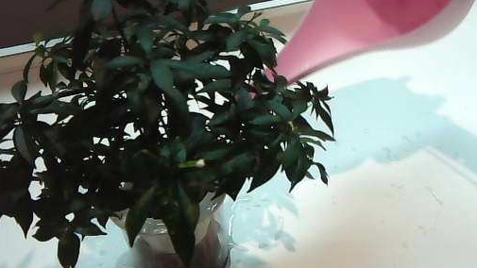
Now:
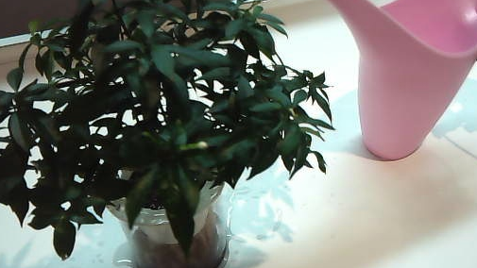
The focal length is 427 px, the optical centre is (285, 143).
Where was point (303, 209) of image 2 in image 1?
[304, 217]
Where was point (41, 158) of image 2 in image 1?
[45, 169]
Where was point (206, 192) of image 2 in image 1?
[207, 203]
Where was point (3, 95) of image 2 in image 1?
[8, 108]
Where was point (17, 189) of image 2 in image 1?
[21, 201]
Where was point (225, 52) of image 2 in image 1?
[226, 63]
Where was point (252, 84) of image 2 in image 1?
[252, 95]
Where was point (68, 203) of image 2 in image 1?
[72, 214]
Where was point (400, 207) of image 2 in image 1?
[401, 215]
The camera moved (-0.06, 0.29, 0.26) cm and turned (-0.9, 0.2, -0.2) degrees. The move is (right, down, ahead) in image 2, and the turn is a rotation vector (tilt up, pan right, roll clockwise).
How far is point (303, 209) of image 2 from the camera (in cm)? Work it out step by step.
Match in image 1: (304, 217)
Lens distortion: small
With the camera's turn undone = (304, 217) rotated by (0.9, -0.2, 0.2) degrees = (302, 210)
Parallax in x = 302 - 303 = -1 px, too small to triangulate
Depth by eye: about 53.2 cm
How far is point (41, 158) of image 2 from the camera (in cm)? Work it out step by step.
Match in image 1: (45, 169)
Lens distortion: small
With the camera's turn undone = (45, 169) rotated by (0.9, -0.2, 0.2) degrees = (43, 161)
Parallax in y = 161 - 158 = 3 px, too small to triangulate
Depth by eye: about 27.2 cm
